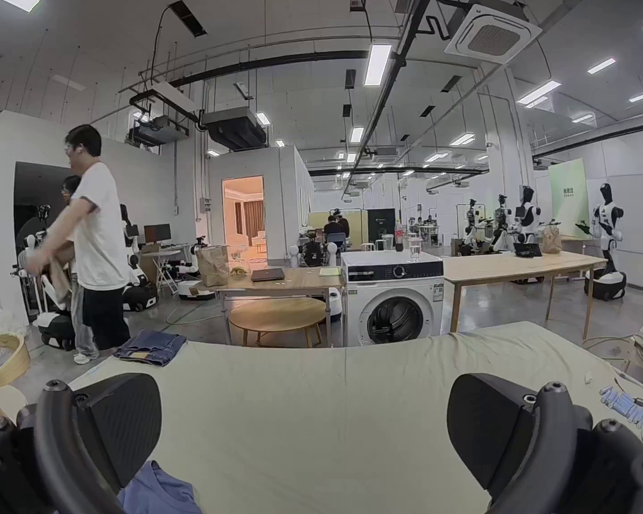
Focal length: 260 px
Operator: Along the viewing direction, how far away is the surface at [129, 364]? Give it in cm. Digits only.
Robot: 74.7
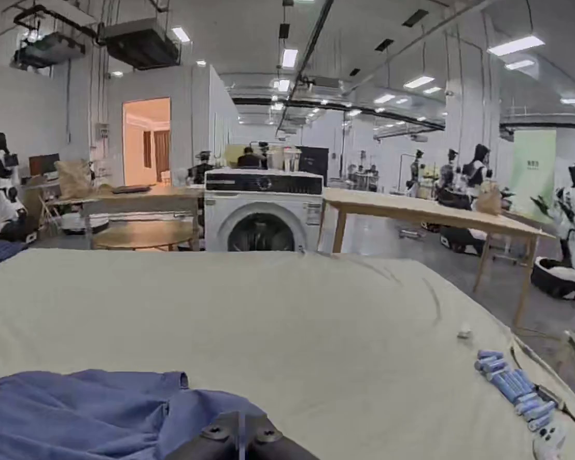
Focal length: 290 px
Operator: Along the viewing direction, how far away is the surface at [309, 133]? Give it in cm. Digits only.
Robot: 782.5
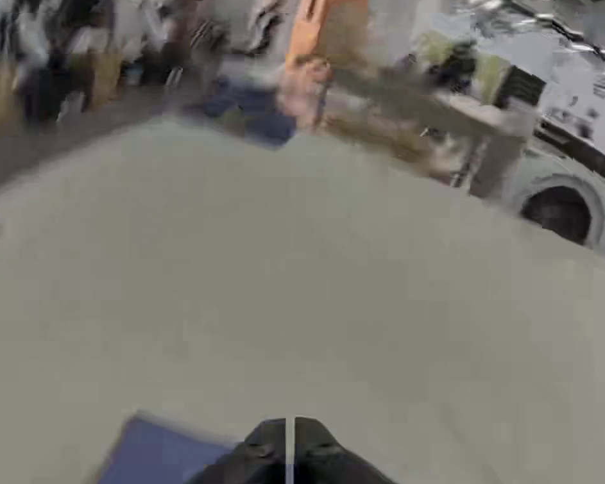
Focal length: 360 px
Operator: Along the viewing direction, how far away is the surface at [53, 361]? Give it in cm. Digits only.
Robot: 27.1
